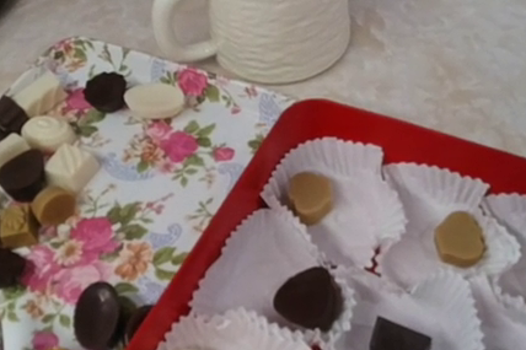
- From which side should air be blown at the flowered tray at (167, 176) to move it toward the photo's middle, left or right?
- Left
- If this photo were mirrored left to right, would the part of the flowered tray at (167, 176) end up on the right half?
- Yes
